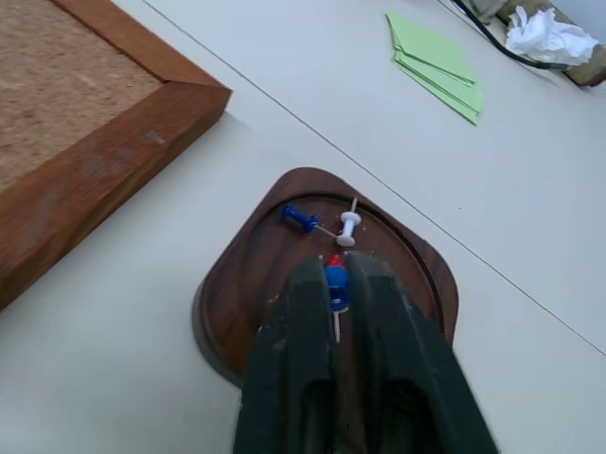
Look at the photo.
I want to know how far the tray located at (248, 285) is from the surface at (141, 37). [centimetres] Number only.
11.1

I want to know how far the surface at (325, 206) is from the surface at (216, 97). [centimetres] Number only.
6.2

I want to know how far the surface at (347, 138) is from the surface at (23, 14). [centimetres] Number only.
14.5

